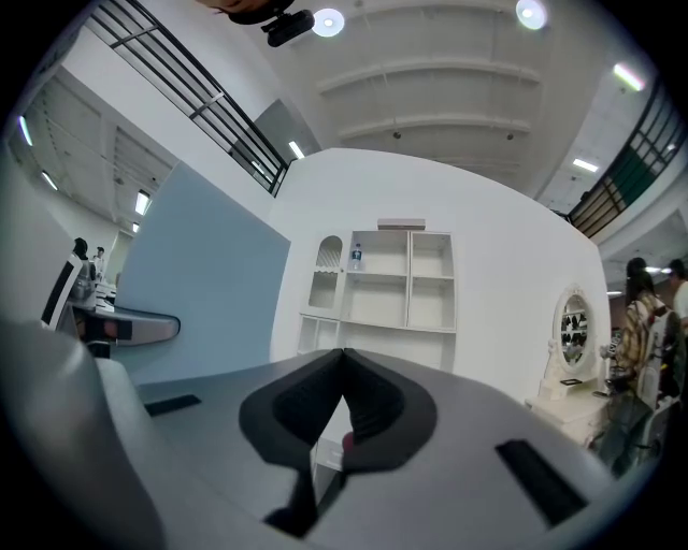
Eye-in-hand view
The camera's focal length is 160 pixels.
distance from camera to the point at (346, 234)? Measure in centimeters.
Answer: 114.0 cm
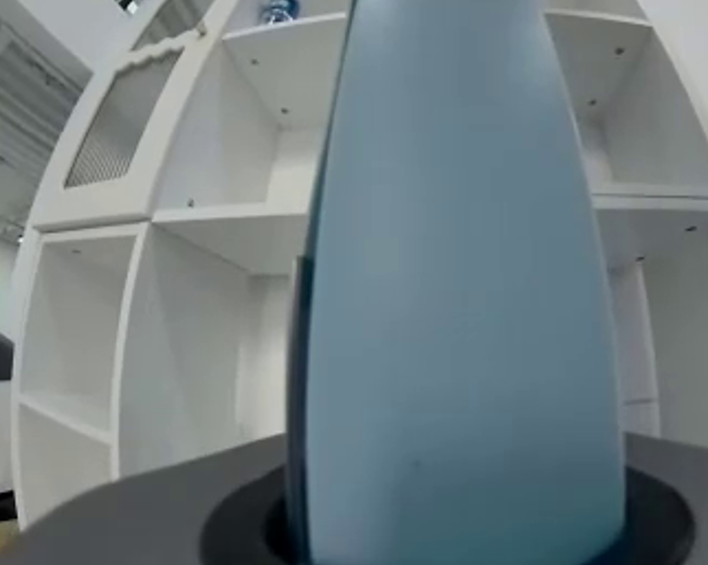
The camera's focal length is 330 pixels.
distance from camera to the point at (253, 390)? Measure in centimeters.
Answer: 59.2 cm
